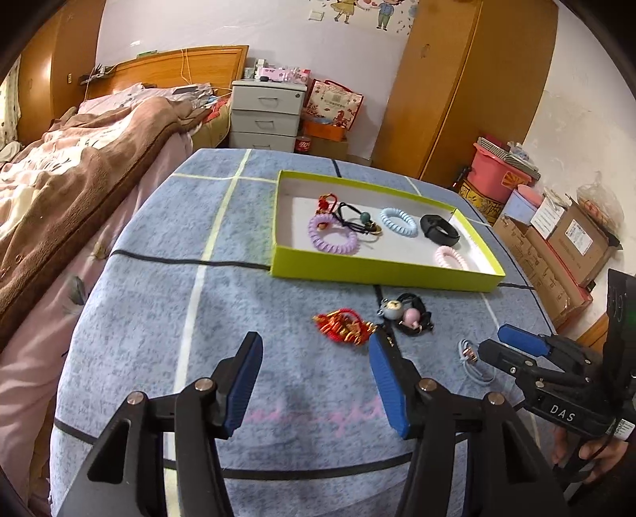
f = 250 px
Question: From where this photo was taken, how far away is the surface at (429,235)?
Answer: 29.6cm, roughly.

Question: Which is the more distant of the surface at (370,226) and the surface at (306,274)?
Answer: The surface at (370,226) is deeper.

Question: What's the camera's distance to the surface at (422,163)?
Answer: That's 101.6cm.

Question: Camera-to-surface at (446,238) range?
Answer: 28.7cm from the camera.

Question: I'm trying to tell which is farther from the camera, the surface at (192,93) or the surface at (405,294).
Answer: It would be the surface at (192,93).

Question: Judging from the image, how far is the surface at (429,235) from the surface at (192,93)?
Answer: Best guess: 150.4cm.

